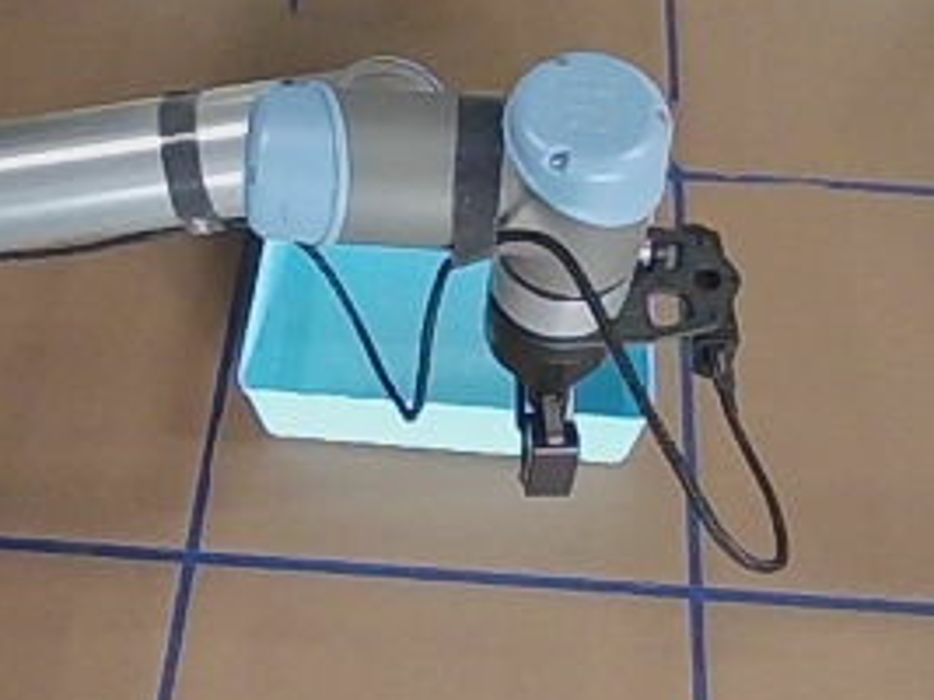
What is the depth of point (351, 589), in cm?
101.0
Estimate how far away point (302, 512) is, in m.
1.044
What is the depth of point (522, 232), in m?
0.590
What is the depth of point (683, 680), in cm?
97.1
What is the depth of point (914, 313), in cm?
115.3
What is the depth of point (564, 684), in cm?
96.6
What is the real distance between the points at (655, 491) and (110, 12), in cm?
74.2
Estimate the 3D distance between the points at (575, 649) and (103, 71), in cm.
72.8
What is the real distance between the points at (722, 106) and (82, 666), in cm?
77.5
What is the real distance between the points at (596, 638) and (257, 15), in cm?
71.5
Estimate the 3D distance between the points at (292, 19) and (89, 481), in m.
0.530
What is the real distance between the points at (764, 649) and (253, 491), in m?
0.418
